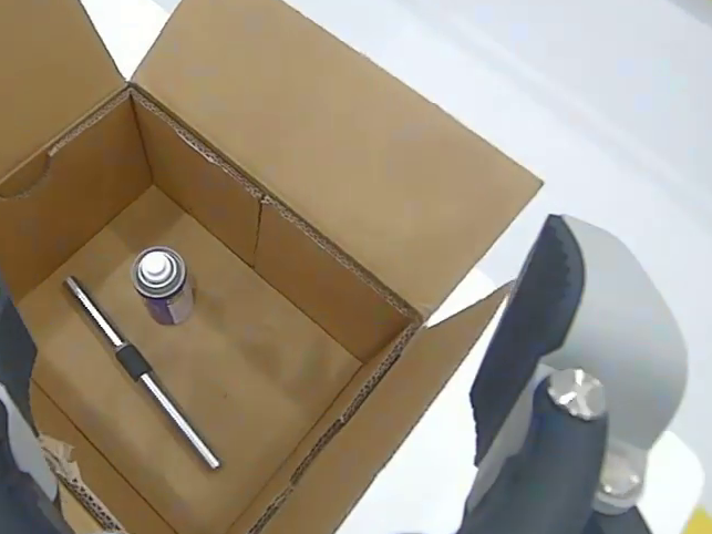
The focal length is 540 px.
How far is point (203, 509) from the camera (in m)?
0.443
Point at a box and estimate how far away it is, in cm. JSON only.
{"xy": [324, 206], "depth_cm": 38.8}
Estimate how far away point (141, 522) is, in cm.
41.4
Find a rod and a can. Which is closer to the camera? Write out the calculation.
Rod: pixel (127, 357), depth ≈ 48.0 cm
Can: pixel (162, 279), depth ≈ 42.3 cm
Comparison: 42.3 < 48.0
Closer: can
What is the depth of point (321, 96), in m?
0.389
